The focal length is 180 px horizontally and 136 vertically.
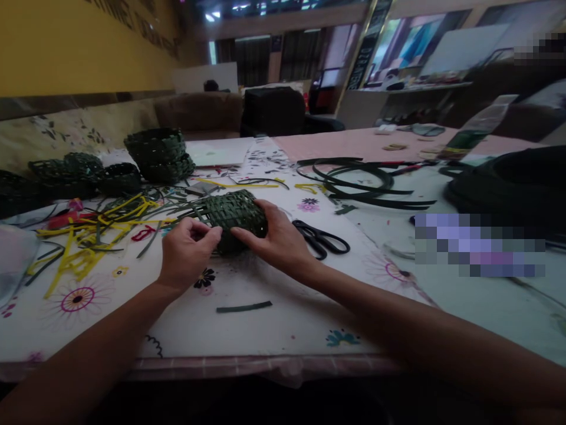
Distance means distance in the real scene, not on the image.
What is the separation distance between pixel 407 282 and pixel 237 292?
267 millimetres

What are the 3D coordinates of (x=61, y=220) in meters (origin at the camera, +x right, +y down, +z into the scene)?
(-0.603, 0.028, 0.344)

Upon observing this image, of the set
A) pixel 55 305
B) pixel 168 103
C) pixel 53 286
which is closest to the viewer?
pixel 55 305

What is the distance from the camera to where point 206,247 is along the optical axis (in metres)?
0.220

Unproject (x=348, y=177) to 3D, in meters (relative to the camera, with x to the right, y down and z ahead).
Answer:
(0.193, -0.148, 0.698)

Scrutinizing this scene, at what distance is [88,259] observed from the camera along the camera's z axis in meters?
0.271

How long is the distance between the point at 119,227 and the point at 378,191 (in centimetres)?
70.8

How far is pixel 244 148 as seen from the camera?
0.910 meters

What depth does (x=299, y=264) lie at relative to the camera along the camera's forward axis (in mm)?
247

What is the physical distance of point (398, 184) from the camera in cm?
68.4

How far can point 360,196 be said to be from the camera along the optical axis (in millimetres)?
588

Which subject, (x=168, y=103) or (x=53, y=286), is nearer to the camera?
(x=53, y=286)

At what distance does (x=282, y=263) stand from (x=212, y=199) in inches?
6.70

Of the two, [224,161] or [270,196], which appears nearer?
[270,196]

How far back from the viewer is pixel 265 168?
0.730 m

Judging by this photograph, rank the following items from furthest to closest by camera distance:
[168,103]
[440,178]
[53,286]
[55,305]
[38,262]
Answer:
[168,103] → [440,178] → [38,262] → [53,286] → [55,305]

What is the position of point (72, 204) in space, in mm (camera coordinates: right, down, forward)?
(-618, -35, 385)

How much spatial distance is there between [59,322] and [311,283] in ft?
1.261

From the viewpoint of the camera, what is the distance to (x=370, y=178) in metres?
0.700

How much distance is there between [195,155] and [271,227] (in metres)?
0.712

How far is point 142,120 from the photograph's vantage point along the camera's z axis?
1.253m

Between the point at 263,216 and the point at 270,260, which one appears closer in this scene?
the point at 270,260

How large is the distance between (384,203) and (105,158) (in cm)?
131.3
